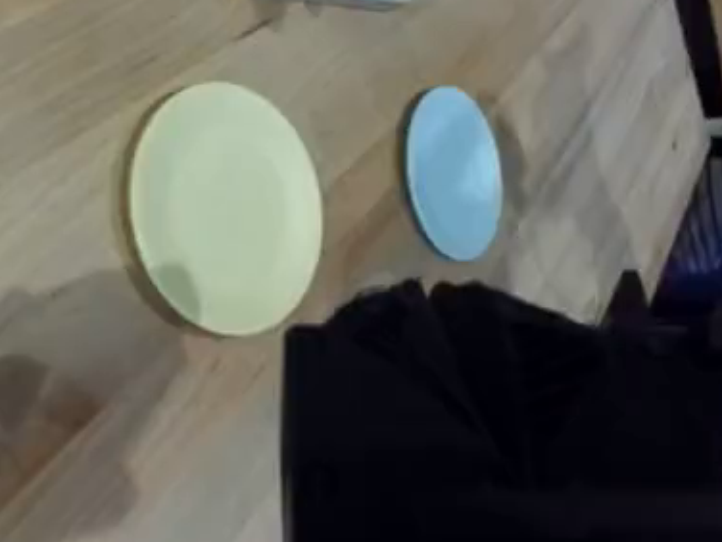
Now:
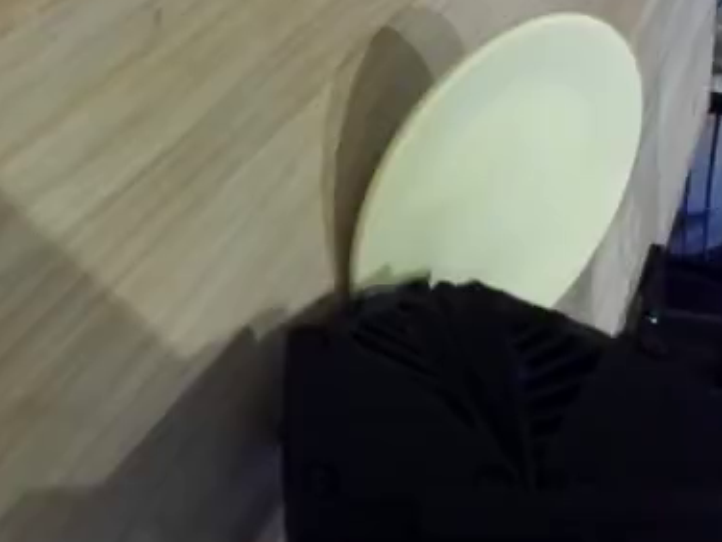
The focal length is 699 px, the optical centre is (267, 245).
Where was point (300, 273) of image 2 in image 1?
[85, 243]
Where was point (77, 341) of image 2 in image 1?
out of view
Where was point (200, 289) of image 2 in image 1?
out of view
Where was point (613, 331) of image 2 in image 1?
hidden
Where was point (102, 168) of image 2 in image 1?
out of view
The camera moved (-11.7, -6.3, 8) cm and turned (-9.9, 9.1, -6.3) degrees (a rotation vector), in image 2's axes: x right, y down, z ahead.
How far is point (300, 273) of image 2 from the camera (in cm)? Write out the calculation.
Match in image 1: (85, 243)
Lens distortion: small
Corrected for the turn = (85, 243) rotated by (9.9, -9.1, 6.3) degrees = (-36, 89)
Disparity in x = -36 − 300 = -336 px
Pixels from centre = -36 − 267 = -303 px
Depth = (focal length × move right − pixels from centre × move ahead) ÷ disparity = (699 × (-11.7) − (-303) × 8) ÷ (-336) = (-8178.3 − (-2424)) ÷ (-336) = -5754.3 ÷ (-336) = 17.1 cm
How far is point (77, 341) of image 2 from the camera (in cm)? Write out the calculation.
Match in image 1: out of view, so can't triangulate
Estimated depth ≈ 11.8 cm
